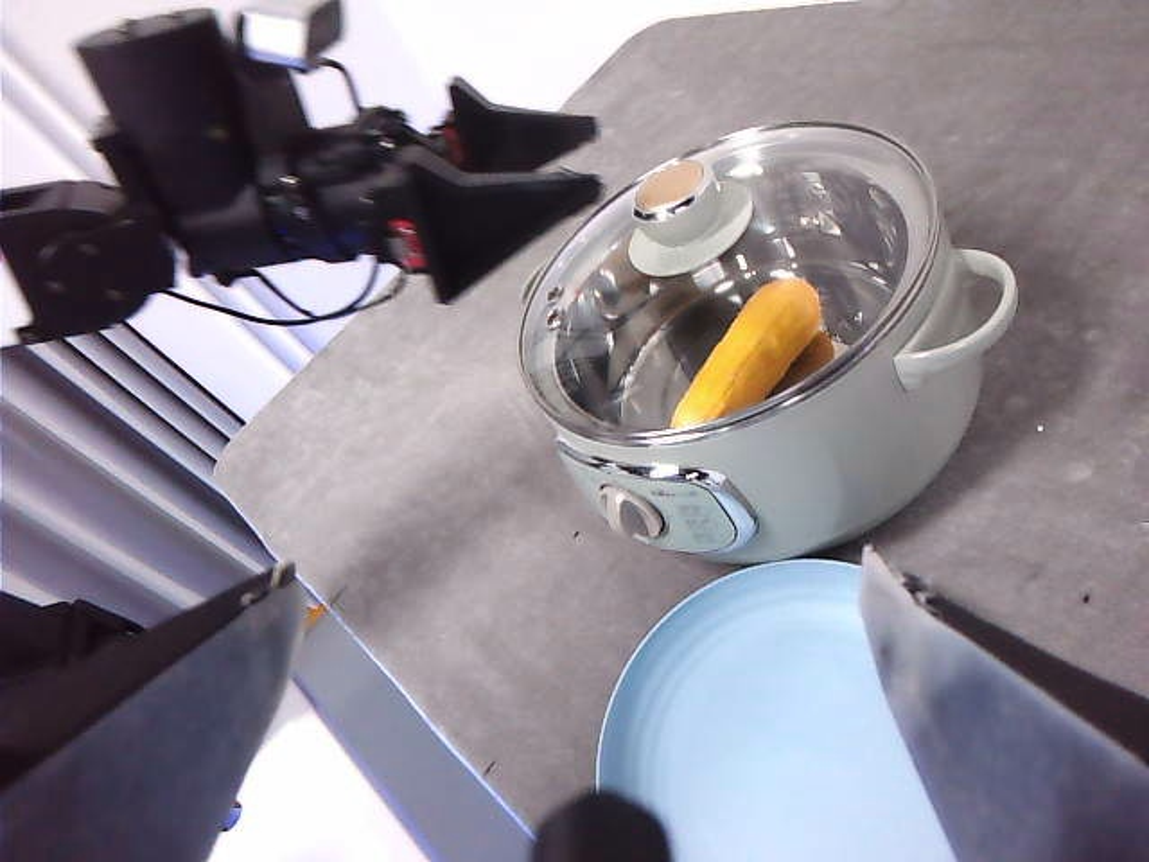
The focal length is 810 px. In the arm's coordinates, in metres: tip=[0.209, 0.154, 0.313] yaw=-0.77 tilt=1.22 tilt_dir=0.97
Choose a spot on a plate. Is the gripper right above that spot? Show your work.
Plate: at (771, 719)
Going straight down, the gripper lands: below the image
Error right in the image ≈ 0.030 m
Error up in the image ≈ -0.039 m, ignoring height (the point only appears above the landing spot because of the viewpoint)
Image right, in the arm's axes = (cos(yaw), sin(yaw)) = (cos(-0.77), sin(-0.77)) = (0.718, -0.696)
Image up, in the arm's axes = (-sin(yaw), cos(yaw)) = (0.696, 0.718)
Move = error right × image right + error up × image up = 0.030 × (0.718, -0.696) + (-0.039) × (0.696, 0.718) = (-0.006, -0.049) m
New position = tip + move = (0.209, 0.154) + (-0.006, -0.049) = (0.203, 0.105) m
Length of the move = √((-0.006)² + (-0.049)²) = 0.049 m
Lined up (within 0.02 m)? 0.049 ≥ 0.02, so no
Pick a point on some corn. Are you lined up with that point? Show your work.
Corn: at (749, 351)
Going straight down, the gripper lands: below the image
Error right in the image ≈ 0.012 m
Error up in the image ≈ 0.295 m
Image right, in the arm's axes = (cos(yaw), sin(yaw)) = (cos(-0.77), sin(-0.77)) = (0.718, -0.696)
Image up, in the arm's axes = (-sin(yaw), cos(yaw)) = (0.696, 0.718)
Move = error right × image right + error up × image up = 0.012 × (0.718, -0.696) + 0.295 × (0.696, 0.718) = (0.214, 0.203) m
New position = tip + move = (0.209, 0.154) + (0.214, 0.203) = (0.423, 0.357) m
Length of the move = √(0.214² + 0.203²) = 0.295 m
Lined up (within 0.02 m)? 0.295 ≥ 0.02, so no
